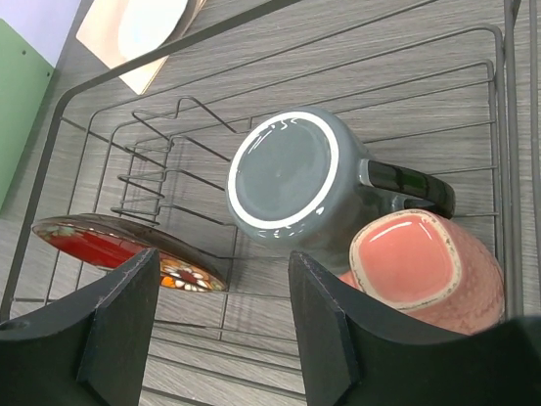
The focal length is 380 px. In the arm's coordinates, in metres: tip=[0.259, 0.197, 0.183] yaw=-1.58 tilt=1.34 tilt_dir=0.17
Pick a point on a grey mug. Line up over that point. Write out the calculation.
Grey mug: at (293, 179)
Where the gripper would land: (365, 313)
Offset right in the image ≈ 0.006 m (measured parallel to the ground, though from here the point appears left of the landing spot)
Offset up in the image ≈ 0.057 m
Image right, in the arm's axes = (cos(yaw), sin(yaw)) = (cos(-1.58), sin(-1.58)) = (-0.009, -1.000)
Image up, in the arm's axes = (-sin(yaw), cos(yaw)) = (1.000, -0.009)
Move = offset right × image right + offset up × image up = 0.006 × (-0.009, -1.000) + 0.057 × (1.000, -0.009) = (0.057, -0.007) m
New position = tip + move = (0.259, 0.197) + (0.057, -0.007) = (0.316, 0.190) m
Length of the move = √(0.057² + (-0.007)²) = 0.057 m
Lined up before moving (within 0.02 m)? 0.057 ≥ 0.02, so no
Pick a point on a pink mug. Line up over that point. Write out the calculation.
Pink mug: at (425, 274)
Where the gripper would land: (365, 313)
Offset right in the image ≈ 0.062 m
Offset up in the image ≈ -0.003 m
Image right, in the arm's axes = (cos(yaw), sin(yaw)) = (cos(-1.58), sin(-1.58)) = (-0.009, -1.000)
Image up, in the arm's axes = (-sin(yaw), cos(yaw)) = (1.000, -0.009)
Move = offset right × image right + offset up × image up = 0.062 × (-0.009, -1.000) + (-0.003) × (1.000, -0.009) = (-0.004, -0.062) m
New position = tip + move = (0.259, 0.197) + (-0.004, -0.062) = (0.255, 0.135) m
Length of the move = √((-0.004)² + (-0.062)²) = 0.062 m
Lined up before moving (within 0.02 m)? 0.062 ≥ 0.02, so no
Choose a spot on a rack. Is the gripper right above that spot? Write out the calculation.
Rack: at (204, 32)
Where the gripper would land: (365, 313)
Offset right in the image ≈ -0.054 m
Offset up in the image ≈ 0.200 m
Image right, in the arm's axes = (cos(yaw), sin(yaw)) = (cos(-1.58), sin(-1.58)) = (-0.009, -1.000)
Image up, in the arm's axes = (-sin(yaw), cos(yaw)) = (1.000, -0.009)
Move = offset right × image right + offset up × image up = -0.054 × (-0.009, -1.000) + 0.200 × (1.000, -0.009) = (0.200, 0.052) m
New position = tip + move = (0.259, 0.197) + (0.200, 0.052) = (0.459, 0.249) m
Length of the move = √(0.200² + 0.052²) = 0.207 m
Lined up (within 0.02 m)? 0.207 ≥ 0.02, so no
